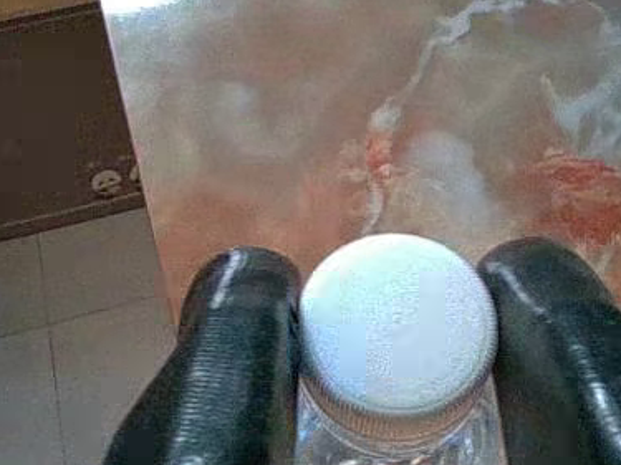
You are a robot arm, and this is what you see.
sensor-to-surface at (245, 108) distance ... 11 inches
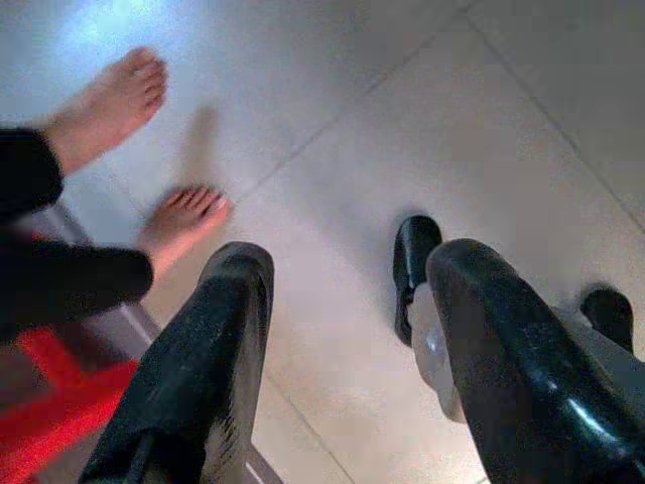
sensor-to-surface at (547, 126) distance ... 24 inches
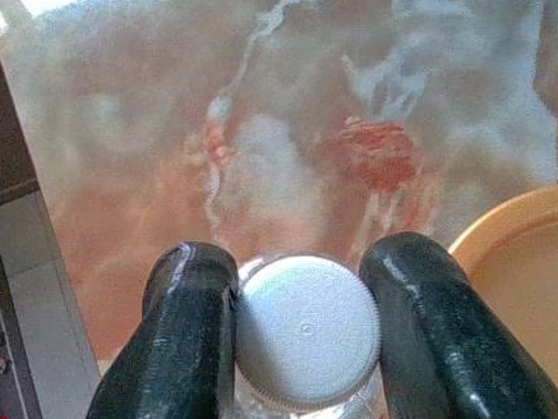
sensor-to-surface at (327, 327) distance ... 4 inches
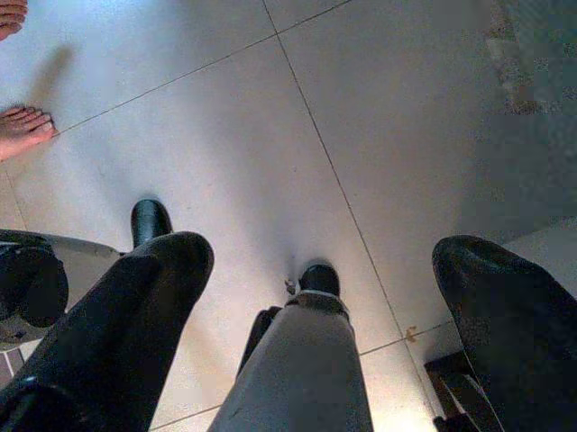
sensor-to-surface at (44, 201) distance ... 27 inches
